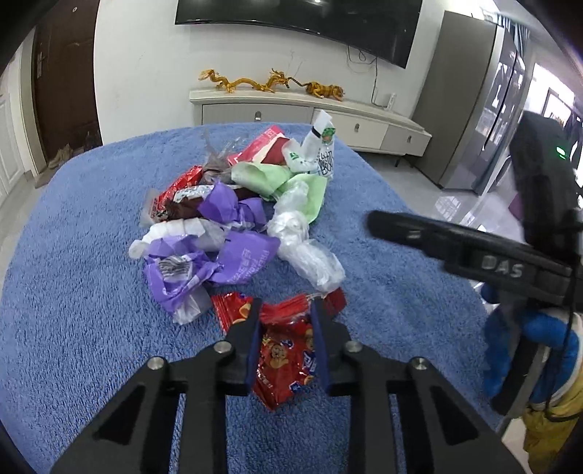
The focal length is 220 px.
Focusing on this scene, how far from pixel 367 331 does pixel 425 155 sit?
2.08 metres

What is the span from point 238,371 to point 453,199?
2149 mm

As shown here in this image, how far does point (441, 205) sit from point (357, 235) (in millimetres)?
1645

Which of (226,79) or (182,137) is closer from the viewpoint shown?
(182,137)

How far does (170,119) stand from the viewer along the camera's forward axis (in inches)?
40.36

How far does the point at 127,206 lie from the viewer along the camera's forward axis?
206 millimetres

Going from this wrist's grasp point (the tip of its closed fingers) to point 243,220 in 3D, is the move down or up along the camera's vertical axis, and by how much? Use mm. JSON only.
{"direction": "up", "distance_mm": 55}

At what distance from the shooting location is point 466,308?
19.0cm

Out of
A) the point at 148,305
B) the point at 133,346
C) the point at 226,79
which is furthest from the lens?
the point at 226,79

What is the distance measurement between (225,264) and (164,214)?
0.245ft

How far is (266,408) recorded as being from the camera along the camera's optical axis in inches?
4.49

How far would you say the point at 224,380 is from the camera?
6.4cm

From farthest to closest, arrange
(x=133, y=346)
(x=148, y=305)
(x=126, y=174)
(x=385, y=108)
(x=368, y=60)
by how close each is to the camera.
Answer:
(x=385, y=108), (x=368, y=60), (x=126, y=174), (x=148, y=305), (x=133, y=346)

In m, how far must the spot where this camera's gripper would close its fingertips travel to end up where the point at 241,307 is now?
0.03

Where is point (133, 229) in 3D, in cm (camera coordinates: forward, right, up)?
(18.8, -15.7, 1.7)

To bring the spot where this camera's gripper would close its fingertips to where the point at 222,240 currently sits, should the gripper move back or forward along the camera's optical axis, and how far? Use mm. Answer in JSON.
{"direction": "forward", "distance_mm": 38}

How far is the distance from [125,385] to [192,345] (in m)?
0.09

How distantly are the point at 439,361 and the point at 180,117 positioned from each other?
4.769 feet

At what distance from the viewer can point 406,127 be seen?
4.398 feet

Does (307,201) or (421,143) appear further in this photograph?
(421,143)

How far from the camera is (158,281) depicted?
126 millimetres

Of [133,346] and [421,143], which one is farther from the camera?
[421,143]

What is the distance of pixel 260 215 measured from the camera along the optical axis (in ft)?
0.63

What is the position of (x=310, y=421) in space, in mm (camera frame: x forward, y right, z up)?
(111, 14, -113)

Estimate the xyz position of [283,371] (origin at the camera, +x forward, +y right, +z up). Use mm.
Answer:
(109, -2, -69)

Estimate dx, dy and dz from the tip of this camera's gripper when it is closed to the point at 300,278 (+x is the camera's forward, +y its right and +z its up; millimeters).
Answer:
(55, 10, 8)

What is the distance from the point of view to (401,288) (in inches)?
7.70
